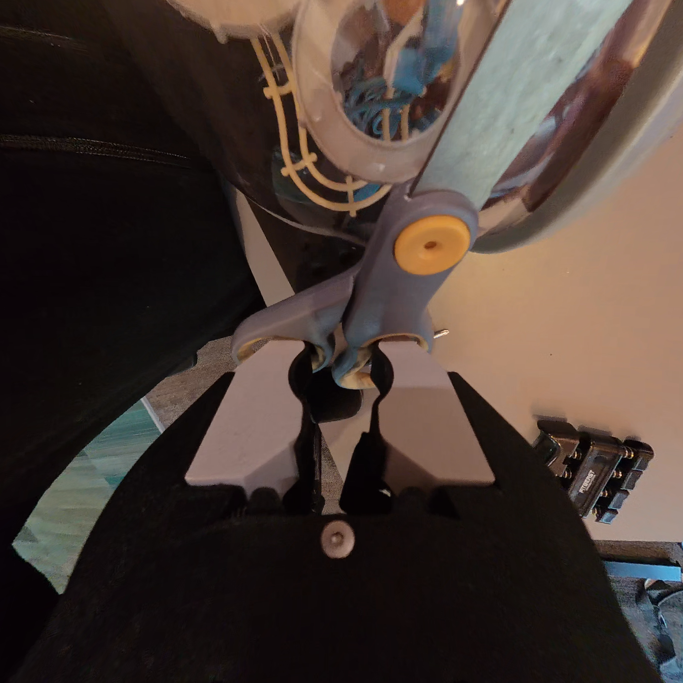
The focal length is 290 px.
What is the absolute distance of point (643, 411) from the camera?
8.65 inches

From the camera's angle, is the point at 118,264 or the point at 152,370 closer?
the point at 118,264

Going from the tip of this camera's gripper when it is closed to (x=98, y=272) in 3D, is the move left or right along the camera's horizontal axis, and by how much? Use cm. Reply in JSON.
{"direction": "left", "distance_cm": 15.3}

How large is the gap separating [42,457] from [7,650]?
0.346ft

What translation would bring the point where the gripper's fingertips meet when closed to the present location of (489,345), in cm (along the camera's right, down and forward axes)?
(12.1, 1.9, 8.3)

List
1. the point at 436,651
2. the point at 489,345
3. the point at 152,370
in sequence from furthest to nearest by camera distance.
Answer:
1. the point at 152,370
2. the point at 489,345
3. the point at 436,651

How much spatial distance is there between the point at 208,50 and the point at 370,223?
60 millimetres

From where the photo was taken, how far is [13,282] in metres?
0.151

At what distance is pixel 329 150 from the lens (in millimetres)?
74

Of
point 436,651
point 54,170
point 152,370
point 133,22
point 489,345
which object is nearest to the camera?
point 436,651

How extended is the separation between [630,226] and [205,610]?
273mm

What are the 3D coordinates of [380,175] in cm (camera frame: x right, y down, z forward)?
(1.0, -4.2, 7.3)

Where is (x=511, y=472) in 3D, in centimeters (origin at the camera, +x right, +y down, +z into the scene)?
(3.8, 3.0, 6.5)

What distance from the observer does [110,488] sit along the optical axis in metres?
2.088

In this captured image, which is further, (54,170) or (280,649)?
(54,170)

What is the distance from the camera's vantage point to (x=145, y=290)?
0.211 metres

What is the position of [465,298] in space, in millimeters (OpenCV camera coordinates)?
(98, -34, 228)

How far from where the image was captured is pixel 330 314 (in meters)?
0.097

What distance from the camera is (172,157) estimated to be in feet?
0.629

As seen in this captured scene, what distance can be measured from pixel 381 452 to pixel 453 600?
1.24 inches

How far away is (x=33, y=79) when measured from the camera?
0.448 feet

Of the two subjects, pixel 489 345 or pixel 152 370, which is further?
pixel 152 370

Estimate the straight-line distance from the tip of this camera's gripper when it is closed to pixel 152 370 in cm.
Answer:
20.7

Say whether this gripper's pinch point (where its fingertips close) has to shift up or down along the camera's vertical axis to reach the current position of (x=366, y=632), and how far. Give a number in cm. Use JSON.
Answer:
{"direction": "down", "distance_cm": 5.5}

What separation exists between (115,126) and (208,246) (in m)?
0.088

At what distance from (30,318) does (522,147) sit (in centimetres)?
23.8

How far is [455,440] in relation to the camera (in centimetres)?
7.1
